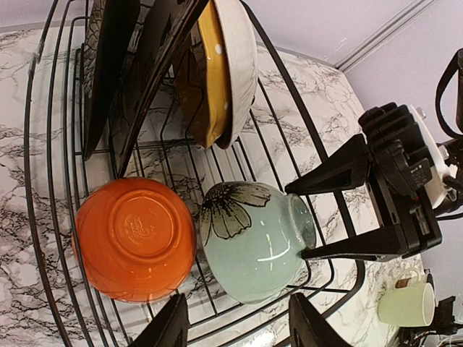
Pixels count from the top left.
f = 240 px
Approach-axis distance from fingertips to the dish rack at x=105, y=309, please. Looks like 5.5 cm.
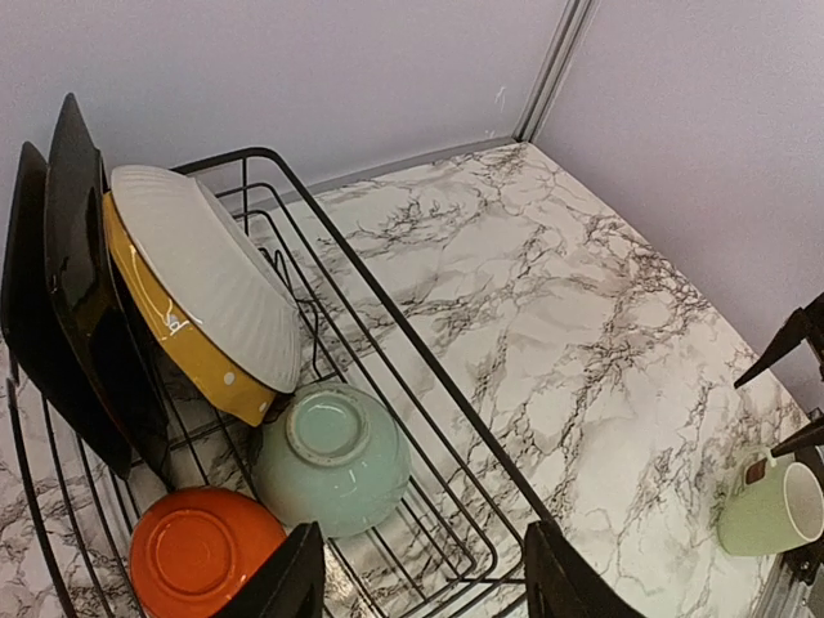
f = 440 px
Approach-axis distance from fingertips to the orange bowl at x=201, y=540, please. Looks like 7.4 cm.
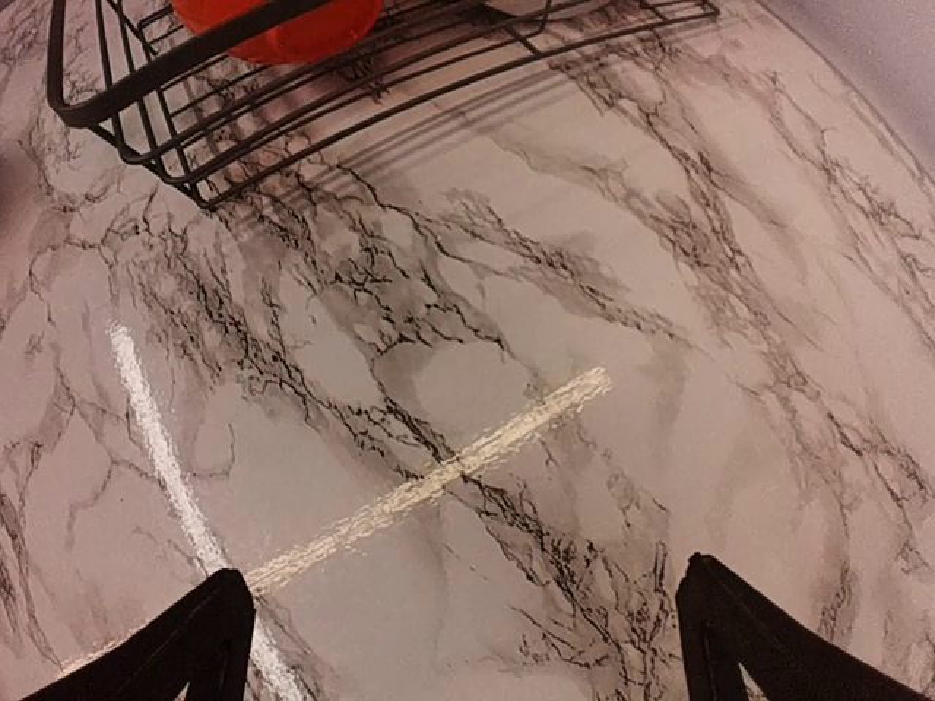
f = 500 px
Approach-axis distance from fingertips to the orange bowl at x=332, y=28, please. Looks like 17.9 cm.
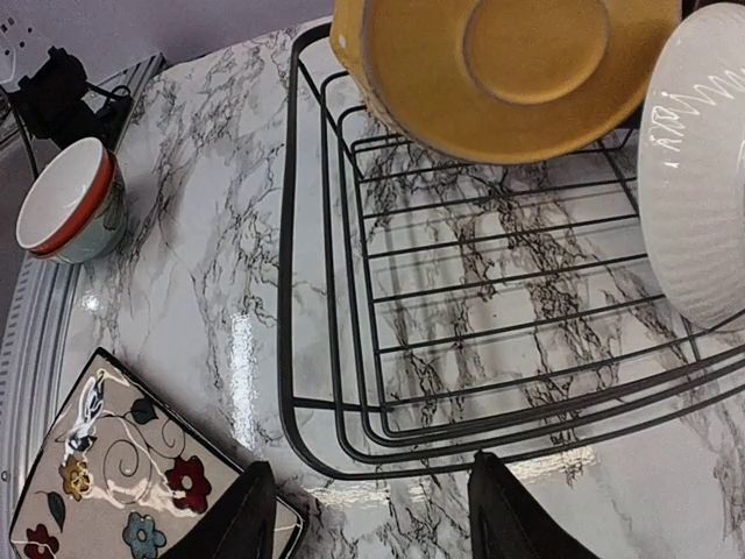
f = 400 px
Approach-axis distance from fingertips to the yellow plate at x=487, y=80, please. Looks like 13.7 cm.
